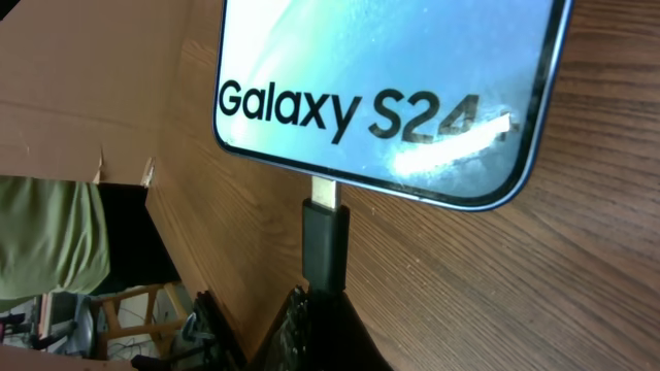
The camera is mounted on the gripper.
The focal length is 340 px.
pixel (483, 265) z distance from camera - 0.253 meters.
depth of the wooden desk at (578, 257) - 0.213 meters.
viewer distance to the charger at (324, 247) - 0.083 meters.
camera-to-phone at (392, 71) distance - 0.059 meters.
